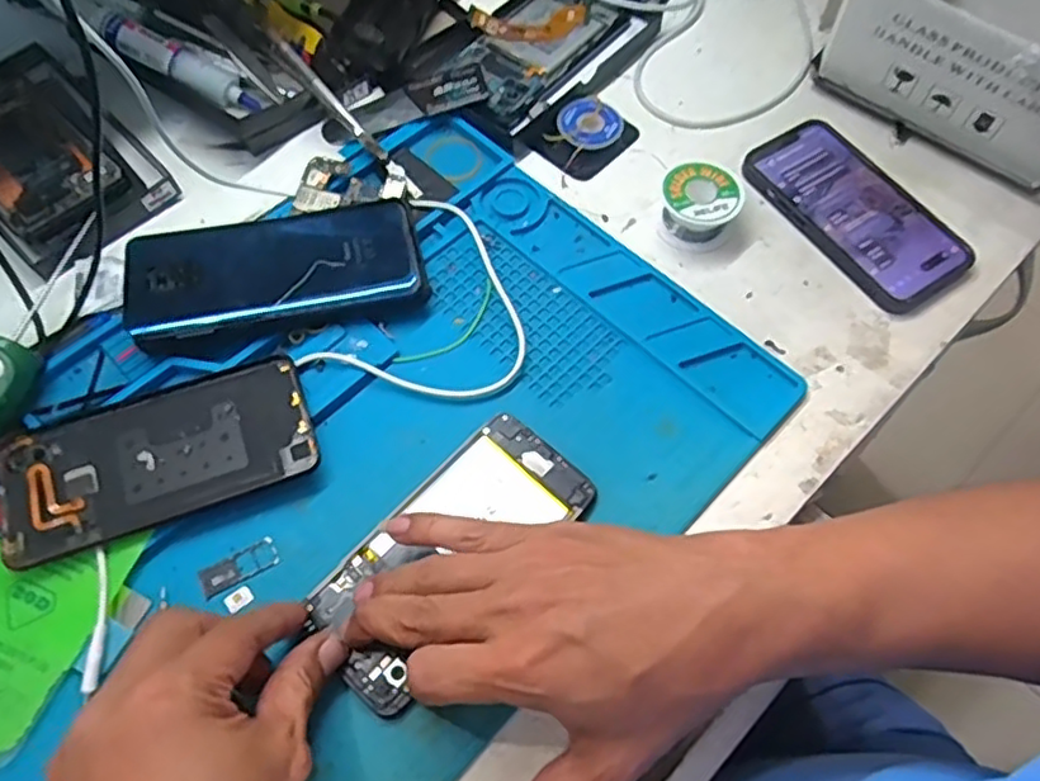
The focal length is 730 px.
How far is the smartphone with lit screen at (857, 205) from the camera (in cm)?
48.1
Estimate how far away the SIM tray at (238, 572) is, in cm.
37.2
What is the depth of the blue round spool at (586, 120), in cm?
51.3
